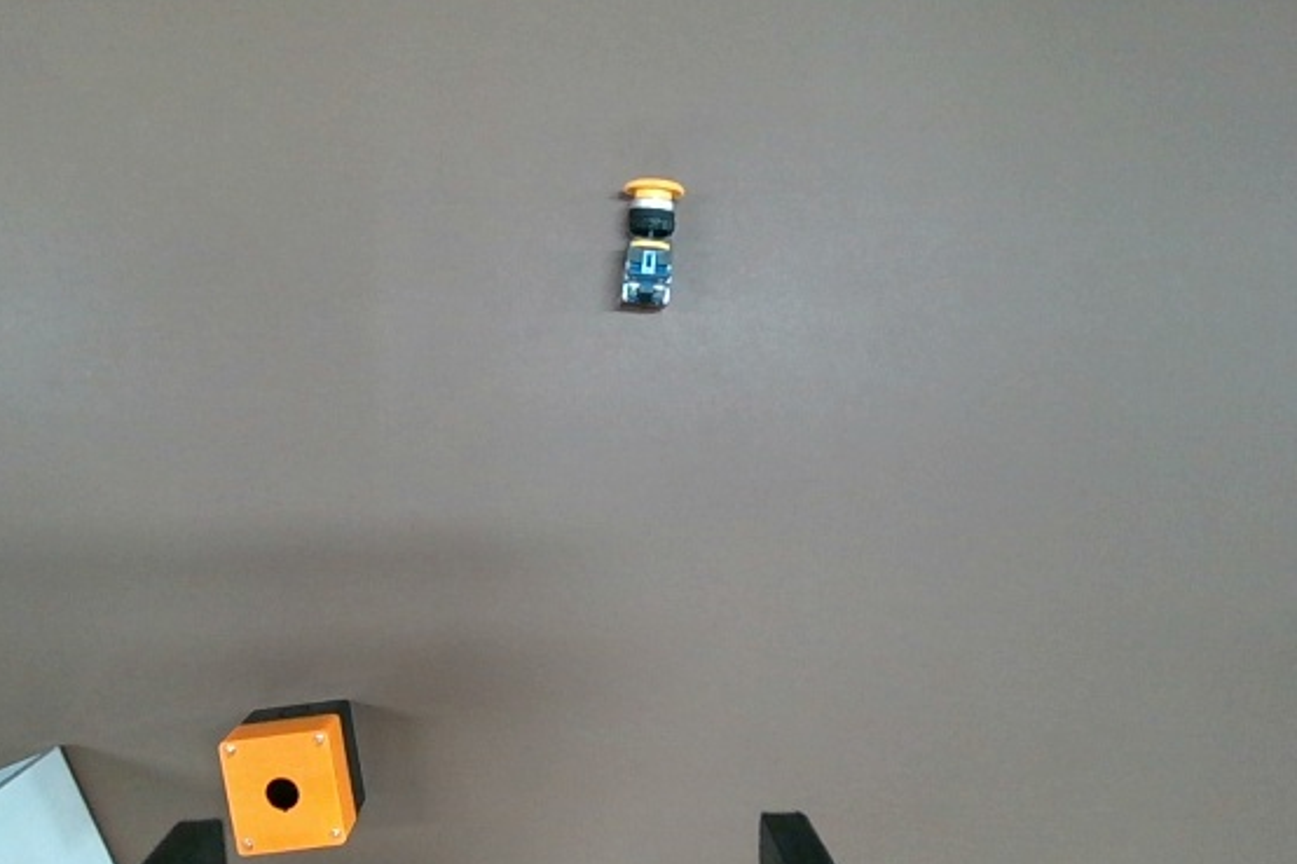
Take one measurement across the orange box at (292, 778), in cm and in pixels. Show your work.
True span ≈ 8.4 cm
Edge pixels: (226, 787), (358, 770)
Span in the image = √((358 − 226)² + (787 − 770)²) = 133 px
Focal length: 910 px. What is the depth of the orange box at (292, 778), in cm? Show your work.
Distance = focal length × true span / span in the image = 910 × 8.4 / 133 = 57.5 cm
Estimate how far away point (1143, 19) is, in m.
0.584
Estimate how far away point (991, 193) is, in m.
0.597
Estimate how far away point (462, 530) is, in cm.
62.5
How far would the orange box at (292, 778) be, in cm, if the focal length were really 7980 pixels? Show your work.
Distance = focal length × true span / span in the image = 7980 × 8.4 / 133 = 504.0 cm
